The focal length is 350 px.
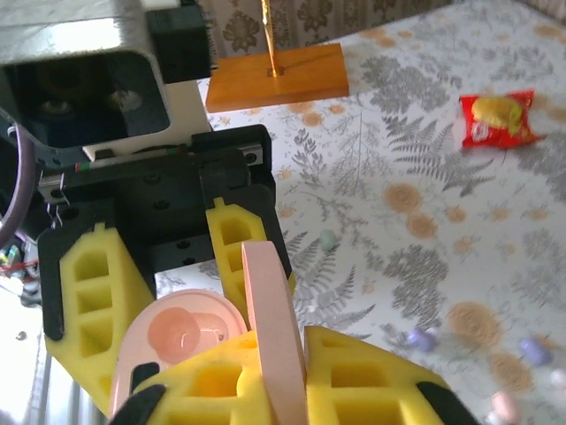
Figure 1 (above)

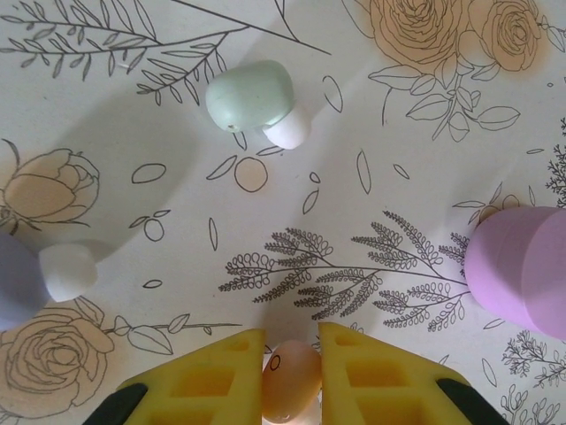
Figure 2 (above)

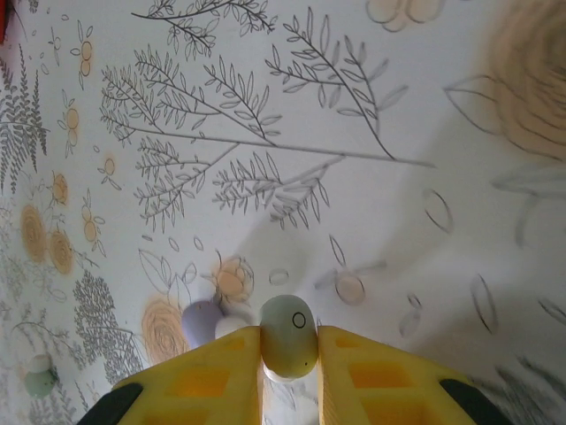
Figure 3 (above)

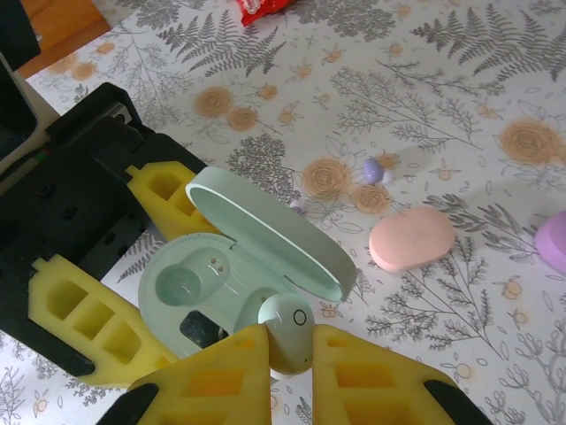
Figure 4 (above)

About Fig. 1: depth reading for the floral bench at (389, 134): 17.6 inches
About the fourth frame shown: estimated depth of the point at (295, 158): 12.3 inches
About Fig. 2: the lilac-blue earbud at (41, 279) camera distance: 2.7 inches
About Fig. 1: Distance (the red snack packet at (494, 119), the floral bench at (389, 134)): 4.7 inches
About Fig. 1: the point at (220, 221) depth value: 5.0 inches
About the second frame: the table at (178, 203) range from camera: 3.4 inches
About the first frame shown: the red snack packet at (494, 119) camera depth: 15.7 inches
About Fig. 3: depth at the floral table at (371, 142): 3.7 inches
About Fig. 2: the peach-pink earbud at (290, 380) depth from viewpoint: 3.4 inches
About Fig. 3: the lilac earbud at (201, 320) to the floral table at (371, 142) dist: 3.3 inches
